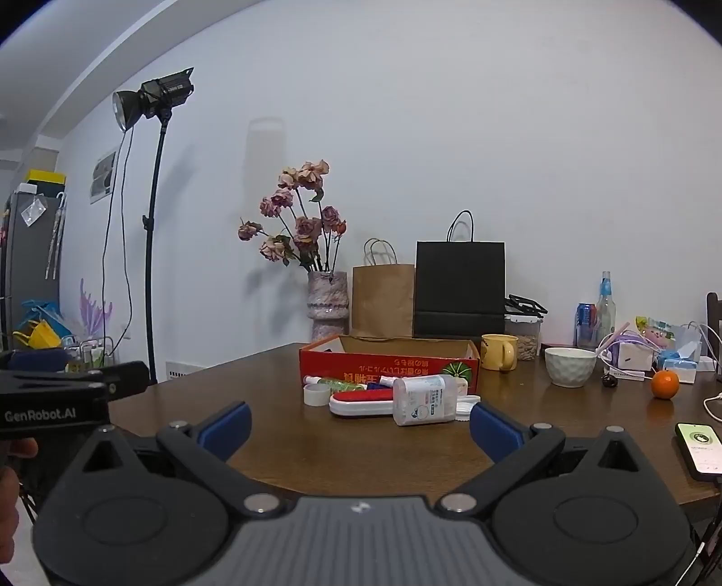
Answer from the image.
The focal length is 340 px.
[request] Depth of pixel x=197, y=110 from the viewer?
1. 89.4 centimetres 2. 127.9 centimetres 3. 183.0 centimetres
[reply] 2
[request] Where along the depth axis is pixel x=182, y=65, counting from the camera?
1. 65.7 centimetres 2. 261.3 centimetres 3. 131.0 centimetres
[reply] 3
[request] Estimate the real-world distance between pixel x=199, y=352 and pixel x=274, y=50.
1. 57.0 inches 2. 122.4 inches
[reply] 1
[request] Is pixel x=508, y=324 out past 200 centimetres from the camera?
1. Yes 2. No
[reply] 2
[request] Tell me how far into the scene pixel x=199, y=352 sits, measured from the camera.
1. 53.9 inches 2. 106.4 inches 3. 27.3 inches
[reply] 1
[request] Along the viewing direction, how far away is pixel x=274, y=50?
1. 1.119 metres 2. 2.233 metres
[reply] 1
